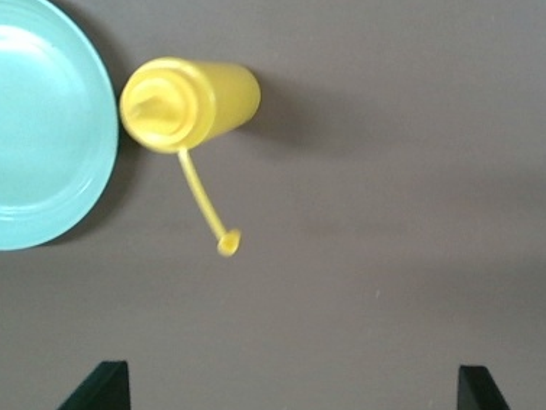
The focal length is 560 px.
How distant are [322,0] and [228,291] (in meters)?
0.235

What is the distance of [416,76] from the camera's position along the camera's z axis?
0.392 meters

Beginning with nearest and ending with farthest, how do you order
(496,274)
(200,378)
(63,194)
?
(496,274) < (63,194) < (200,378)

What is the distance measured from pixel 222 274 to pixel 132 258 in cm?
7.3

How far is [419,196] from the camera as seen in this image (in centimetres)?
41.2

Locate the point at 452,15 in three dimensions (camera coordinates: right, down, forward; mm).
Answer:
(127, -134, 378)

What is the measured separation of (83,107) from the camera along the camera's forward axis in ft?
1.401

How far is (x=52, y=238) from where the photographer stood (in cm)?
44.2

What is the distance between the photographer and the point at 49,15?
404 mm

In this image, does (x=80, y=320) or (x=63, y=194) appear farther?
(x=80, y=320)

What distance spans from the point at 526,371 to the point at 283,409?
0.659 ft

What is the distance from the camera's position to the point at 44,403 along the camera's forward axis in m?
0.510

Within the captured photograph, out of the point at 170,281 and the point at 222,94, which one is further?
the point at 170,281

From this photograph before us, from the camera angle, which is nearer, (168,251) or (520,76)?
(520,76)

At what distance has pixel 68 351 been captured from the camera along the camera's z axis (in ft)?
1.619

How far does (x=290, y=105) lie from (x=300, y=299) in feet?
0.502

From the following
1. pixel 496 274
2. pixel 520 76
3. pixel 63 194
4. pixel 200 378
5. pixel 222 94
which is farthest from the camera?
pixel 200 378

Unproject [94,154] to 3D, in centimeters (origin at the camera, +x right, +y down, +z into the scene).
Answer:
(-13.1, -3.8, 43.2)

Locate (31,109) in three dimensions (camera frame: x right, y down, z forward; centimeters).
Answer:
(-18.0, -7.2, 43.7)

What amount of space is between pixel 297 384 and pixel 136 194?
20.1 centimetres

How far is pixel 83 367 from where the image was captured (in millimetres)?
495

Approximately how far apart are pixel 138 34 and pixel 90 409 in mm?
336

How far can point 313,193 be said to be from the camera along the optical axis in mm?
425
